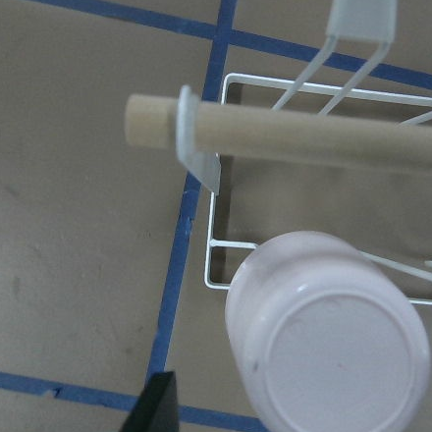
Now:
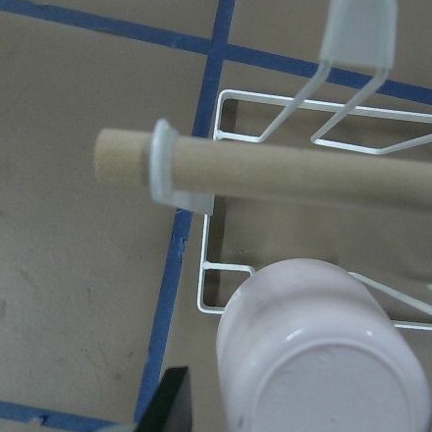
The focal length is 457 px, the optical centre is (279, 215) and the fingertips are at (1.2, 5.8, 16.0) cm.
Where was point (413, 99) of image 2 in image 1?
[410, 83]
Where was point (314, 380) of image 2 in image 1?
[322, 328]
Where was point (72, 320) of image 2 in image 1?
[83, 296]
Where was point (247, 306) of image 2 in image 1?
[258, 268]
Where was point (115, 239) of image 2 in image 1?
[124, 218]
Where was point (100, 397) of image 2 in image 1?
[111, 370]
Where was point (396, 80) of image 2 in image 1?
[394, 64]
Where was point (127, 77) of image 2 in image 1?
[134, 60]
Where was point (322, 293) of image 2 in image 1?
[328, 254]
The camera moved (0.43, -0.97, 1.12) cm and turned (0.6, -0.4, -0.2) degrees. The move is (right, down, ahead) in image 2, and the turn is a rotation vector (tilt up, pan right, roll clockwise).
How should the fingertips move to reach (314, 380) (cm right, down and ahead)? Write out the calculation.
Match in image 1: (322, 328)
Lens distortion: small
Corrected for the turn = (322, 328) rotated by (-0.6, 0.4, 0.2) degrees = (325, 333)
Parallax in y = 333 - 380 = -47 px
Pixels from centre = 333 - 215 = 118 px
Depth = (focal length * move down - pixels from centre * move ahead) / parallax = (457 * (-0.97) - 118 * 1.12) / (-47) = (-443.29 - 132.16) / (-47) = -575.45 / (-47) = 12.2 cm
Right of the camera = (x - centre x) * depth / focal length = (314 - 279) * 12.2 / 457 = 0.9 cm
Down from the camera = (y - centre y) * depth / focal length = (380 - 215) * 12.2 / 457 = 4.4 cm
Offset = (right, down, depth) - fingertips = (0.9, 4.4, 12.2) - (1.2, 5.8, 16.0) = (-0.3, -1.4, -3.8) cm
If I closed now, would that point be between the fingertips? maybe
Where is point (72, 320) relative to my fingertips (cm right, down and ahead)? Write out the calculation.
Match in image 1: (83, 296)
Lens distortion: small
Corrected for the turn = (83, 296) rotated by (-0.6, 0.4, 0.2) degrees = (86, 300)
Parallax in y = 300 - 320 = -20 px
Pixels from centre = 300 - 215 = 85 px
Depth = (focal length * move down - pixels from centre * move ahead) / parallax = (457 * (-0.97) - 85 * 1.12) / (-20) = (-443.29 - 95.2) / (-20) = -538.49 / (-20) = 26.9 cm
Right of the camera = (x - centre x) * depth / focal length = (72 - 279) * 26.9 / 457 = -12.2 cm
Down from the camera = (y - centre y) * depth / focal length = (320 - 215) * 26.9 / 457 = 6.2 cm
Offset = (right, down, depth) - fingertips = (-12.2, 6.2, 26.9) - (1.2, 5.8, 16.0) = (-13.4, 0.4, 10.9) cm
If I closed now, would that point be between the fingertips? no
